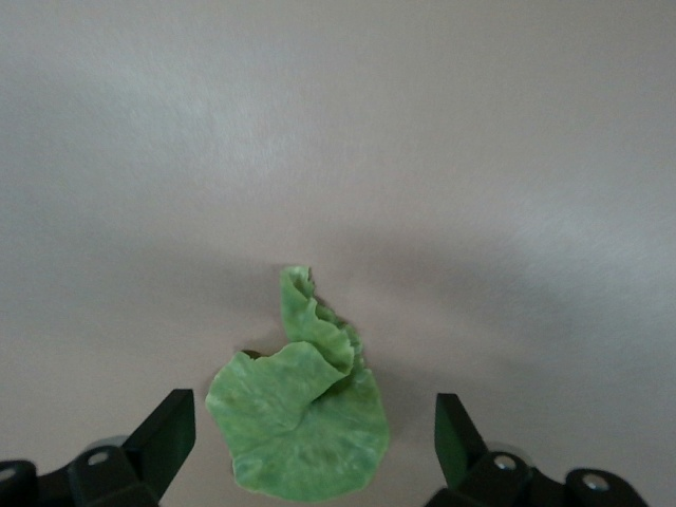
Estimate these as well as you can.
Which is closer to the camera if you compare the point at (469, 434) and the lettuce?
Answer: point at (469, 434)
Find the distance between the point at (268, 186) and the camera. (in millimetres) Just the number.
Answer: 232
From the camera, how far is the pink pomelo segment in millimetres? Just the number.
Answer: Not in the image
